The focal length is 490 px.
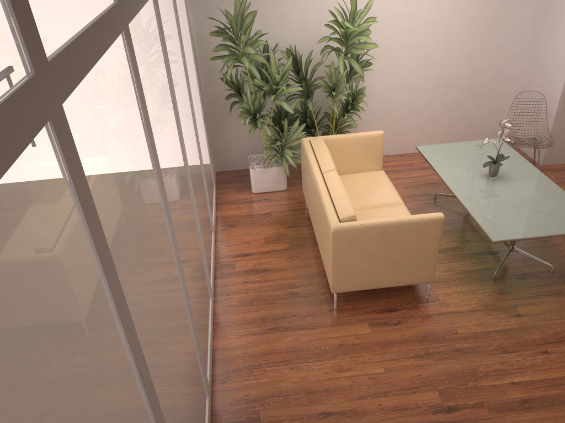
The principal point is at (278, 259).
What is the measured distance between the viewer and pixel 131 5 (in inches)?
83.1

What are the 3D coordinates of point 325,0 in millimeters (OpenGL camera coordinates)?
(511, 2810, -5286)

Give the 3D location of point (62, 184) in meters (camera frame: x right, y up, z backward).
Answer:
(-0.51, 0.17, -1.15)

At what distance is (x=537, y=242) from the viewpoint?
15.3ft

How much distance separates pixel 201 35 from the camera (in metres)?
5.38

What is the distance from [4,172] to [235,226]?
436cm

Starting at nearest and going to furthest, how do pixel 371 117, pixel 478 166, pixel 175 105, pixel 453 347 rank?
pixel 175 105
pixel 453 347
pixel 478 166
pixel 371 117

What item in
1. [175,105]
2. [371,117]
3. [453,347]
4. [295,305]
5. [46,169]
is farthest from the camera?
[371,117]

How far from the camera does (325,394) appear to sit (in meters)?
3.37

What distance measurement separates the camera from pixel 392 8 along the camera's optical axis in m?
5.39

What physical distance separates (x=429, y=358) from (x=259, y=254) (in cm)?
193

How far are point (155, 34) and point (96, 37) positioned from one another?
4.27 ft

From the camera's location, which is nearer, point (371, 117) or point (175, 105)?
point (175, 105)

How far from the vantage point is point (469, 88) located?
6.00 metres

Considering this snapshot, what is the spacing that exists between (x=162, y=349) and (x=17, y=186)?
1.22 metres

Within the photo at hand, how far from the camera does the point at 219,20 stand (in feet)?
17.4

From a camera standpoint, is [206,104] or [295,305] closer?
[295,305]

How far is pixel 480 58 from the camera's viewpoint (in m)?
5.80

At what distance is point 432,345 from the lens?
12.0 feet

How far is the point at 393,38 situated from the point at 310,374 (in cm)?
409

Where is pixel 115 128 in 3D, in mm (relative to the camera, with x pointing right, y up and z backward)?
(-560, 447, -1664)

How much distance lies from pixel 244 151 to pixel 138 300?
15.5ft

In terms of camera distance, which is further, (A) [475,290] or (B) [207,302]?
(A) [475,290]
